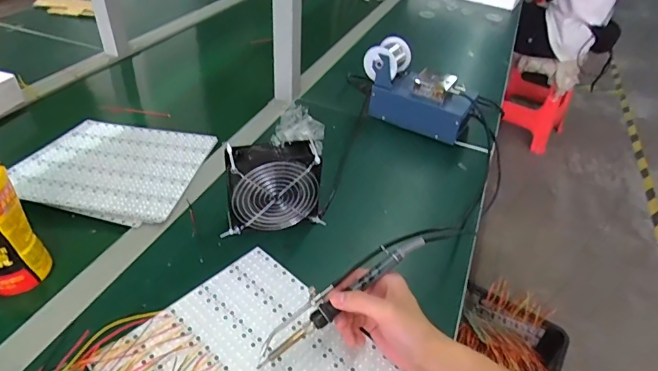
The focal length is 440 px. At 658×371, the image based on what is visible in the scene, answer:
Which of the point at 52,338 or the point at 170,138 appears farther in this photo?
the point at 170,138

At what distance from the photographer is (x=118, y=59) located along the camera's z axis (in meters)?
1.03

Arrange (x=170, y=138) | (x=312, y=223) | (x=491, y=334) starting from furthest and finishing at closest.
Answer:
1. (x=491, y=334)
2. (x=170, y=138)
3. (x=312, y=223)

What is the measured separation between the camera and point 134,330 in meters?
0.47

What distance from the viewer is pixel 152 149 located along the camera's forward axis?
73.5cm

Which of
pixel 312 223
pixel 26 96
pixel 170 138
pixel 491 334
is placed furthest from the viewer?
pixel 491 334

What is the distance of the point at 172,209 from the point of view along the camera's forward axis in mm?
619

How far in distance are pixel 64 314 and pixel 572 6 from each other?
6.414ft

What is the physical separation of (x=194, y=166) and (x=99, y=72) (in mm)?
510

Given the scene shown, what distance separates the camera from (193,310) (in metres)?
0.50

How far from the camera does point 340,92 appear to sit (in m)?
0.89

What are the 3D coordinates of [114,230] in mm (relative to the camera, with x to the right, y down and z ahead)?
(-294, 62, 601)

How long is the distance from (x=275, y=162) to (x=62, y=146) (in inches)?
16.19

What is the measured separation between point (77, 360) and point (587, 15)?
78.49 inches

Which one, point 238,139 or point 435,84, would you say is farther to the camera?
point 238,139

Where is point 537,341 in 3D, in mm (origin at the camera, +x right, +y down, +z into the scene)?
(613, 458, 1295)

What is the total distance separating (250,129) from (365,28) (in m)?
0.51

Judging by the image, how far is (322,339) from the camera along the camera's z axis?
19.25 inches

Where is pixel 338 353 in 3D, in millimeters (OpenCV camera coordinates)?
(10, 182, 477)

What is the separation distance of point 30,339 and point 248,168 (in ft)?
0.97

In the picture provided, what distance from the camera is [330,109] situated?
0.87m

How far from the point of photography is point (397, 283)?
1.519ft

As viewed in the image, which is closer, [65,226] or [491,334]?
[65,226]
